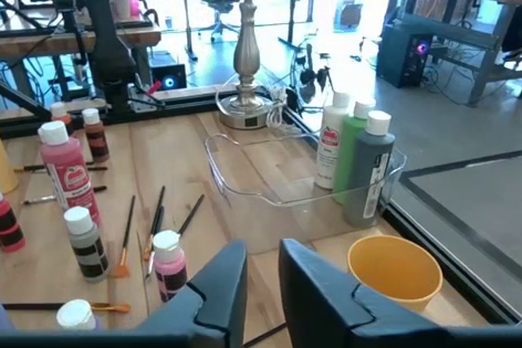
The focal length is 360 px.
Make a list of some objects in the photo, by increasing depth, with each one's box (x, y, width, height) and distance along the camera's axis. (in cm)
1. orange plastic cup: [348, 235, 95, 78], 35.8 cm
2. pink paint bottle: [153, 230, 34, 72], 36.6 cm
3. gray paint bottle: [64, 207, 45, 76], 41.2 cm
4. paintbrush: [2, 303, 128, 11], 41.2 cm
5. pink paint bottle: [39, 122, 61, 101], 44.9 cm
6. gray paint bottle: [344, 110, 51, 118], 45.8 cm
7. paintbrush: [112, 196, 24, 82], 46.0 cm
8. green paint bottle: [333, 97, 43, 107], 48.7 cm
9. white paint bottle: [315, 92, 34, 97], 52.0 cm
10. clear plastic bin: [205, 133, 201, 121], 63.1 cm
11. brown paint bottle: [82, 108, 27, 54], 67.0 cm
12. silver lamp base: [219, 95, 53, 35], 78.8 cm

